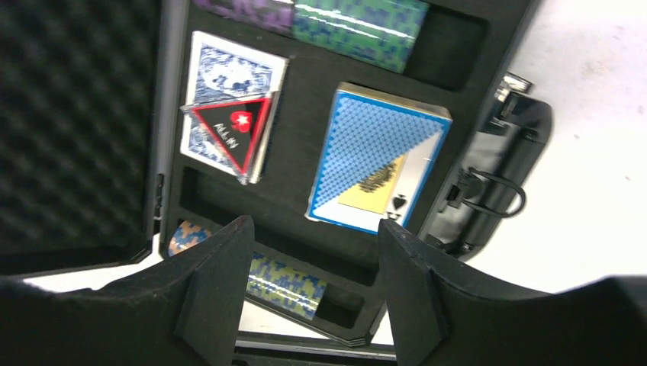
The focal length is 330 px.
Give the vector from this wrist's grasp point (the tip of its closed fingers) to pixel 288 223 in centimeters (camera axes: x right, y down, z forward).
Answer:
(-2.4, 1.6, 12.8)

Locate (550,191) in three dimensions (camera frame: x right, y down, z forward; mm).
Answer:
(175, 7, 250)

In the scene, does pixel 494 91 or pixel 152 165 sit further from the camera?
pixel 152 165

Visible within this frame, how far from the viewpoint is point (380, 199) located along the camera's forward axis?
0.21 meters

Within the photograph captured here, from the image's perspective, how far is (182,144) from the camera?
250 mm

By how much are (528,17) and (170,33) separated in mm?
218

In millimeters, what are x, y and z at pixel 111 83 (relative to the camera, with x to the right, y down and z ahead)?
(-153, -72, 238)

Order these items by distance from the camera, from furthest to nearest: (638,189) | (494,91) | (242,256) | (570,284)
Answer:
1. (570,284)
2. (638,189)
3. (494,91)
4. (242,256)

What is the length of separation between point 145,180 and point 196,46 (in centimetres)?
12.9

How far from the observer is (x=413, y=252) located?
0.325 ft

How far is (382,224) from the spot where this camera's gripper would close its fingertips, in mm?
31

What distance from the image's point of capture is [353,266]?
273mm

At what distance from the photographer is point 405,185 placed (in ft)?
0.68

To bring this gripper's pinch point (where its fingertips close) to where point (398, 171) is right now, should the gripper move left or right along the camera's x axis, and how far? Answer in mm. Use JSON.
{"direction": "right", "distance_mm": 51}

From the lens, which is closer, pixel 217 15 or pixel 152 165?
pixel 217 15

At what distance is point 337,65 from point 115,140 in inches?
7.28

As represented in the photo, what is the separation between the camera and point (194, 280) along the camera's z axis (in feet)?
0.26

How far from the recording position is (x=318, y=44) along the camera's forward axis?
0.20 m

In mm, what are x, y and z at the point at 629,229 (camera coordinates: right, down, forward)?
(232, 36, 245)

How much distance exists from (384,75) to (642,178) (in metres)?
0.20

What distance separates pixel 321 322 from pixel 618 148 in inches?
10.23

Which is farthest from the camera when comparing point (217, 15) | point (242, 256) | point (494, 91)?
point (217, 15)

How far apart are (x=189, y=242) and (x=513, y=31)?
0.884 ft

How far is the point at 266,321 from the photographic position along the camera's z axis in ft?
1.24

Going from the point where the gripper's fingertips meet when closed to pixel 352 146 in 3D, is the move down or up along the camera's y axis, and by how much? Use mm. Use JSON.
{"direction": "up", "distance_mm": 40}

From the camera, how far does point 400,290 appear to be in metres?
0.10

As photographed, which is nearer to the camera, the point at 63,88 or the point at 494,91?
the point at 494,91
